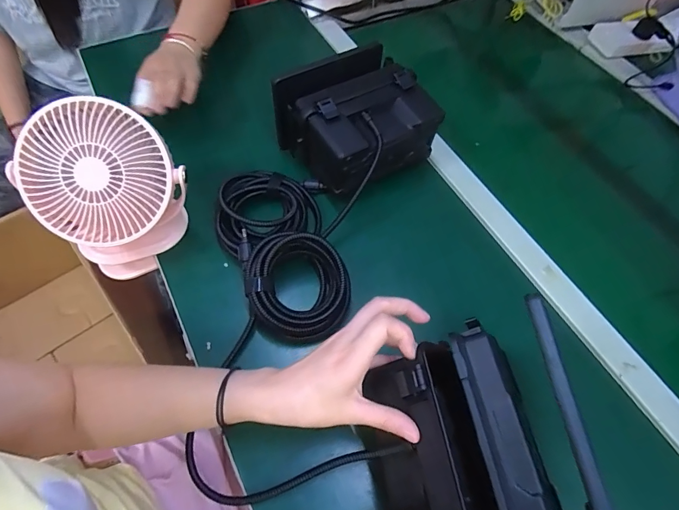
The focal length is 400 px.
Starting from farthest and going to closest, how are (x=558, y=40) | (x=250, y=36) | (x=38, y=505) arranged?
1. (x=558, y=40)
2. (x=250, y=36)
3. (x=38, y=505)

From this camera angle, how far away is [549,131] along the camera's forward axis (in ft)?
2.920

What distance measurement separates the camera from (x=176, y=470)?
1.529ft

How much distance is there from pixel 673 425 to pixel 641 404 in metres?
0.031

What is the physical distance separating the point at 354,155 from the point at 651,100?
1.957 feet

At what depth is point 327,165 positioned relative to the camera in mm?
483

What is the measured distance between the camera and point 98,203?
0.417 metres

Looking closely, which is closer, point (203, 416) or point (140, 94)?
point (203, 416)

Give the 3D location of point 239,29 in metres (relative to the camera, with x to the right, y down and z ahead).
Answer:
(-0.169, -0.383, 0.679)

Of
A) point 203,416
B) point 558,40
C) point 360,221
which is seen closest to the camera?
point 203,416

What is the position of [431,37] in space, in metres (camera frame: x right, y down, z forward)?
(0.208, -0.493, 0.909)

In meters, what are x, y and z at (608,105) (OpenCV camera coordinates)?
(0.553, -0.308, 0.825)

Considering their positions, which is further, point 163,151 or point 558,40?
point 558,40

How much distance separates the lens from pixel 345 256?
527mm

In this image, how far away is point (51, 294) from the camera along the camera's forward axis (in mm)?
1136

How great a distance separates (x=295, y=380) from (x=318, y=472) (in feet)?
0.330

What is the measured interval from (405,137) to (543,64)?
53.0 centimetres

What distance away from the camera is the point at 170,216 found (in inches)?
18.83

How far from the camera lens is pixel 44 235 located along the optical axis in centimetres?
107.4

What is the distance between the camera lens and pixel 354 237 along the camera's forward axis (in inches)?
20.94

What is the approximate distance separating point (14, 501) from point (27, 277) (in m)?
1.127

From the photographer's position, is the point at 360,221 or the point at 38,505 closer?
the point at 38,505

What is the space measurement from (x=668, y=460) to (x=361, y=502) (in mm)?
317
